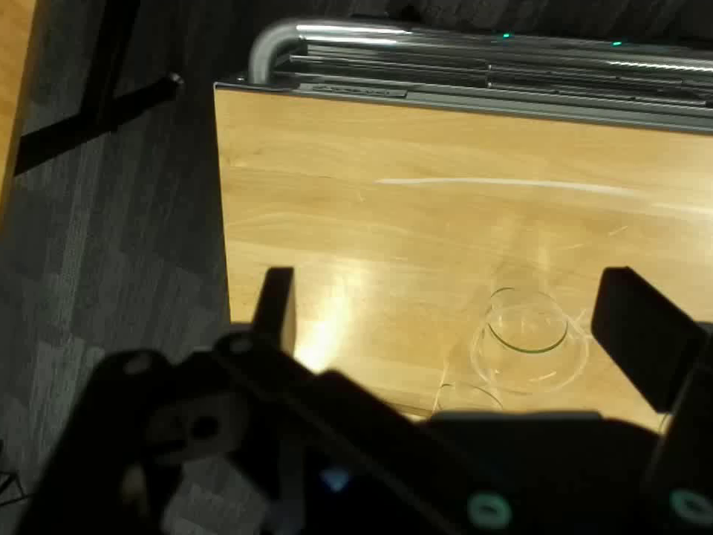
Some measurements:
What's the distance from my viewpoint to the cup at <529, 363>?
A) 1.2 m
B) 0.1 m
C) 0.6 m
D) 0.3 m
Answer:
C)
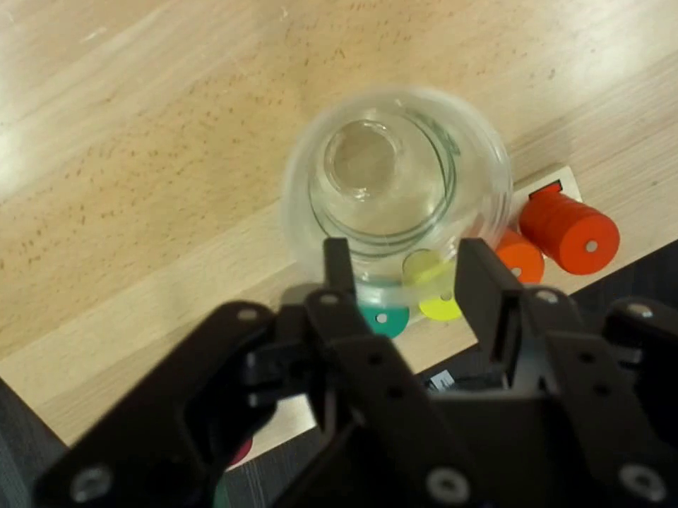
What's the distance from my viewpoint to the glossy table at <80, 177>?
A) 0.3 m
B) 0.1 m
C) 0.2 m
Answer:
A)
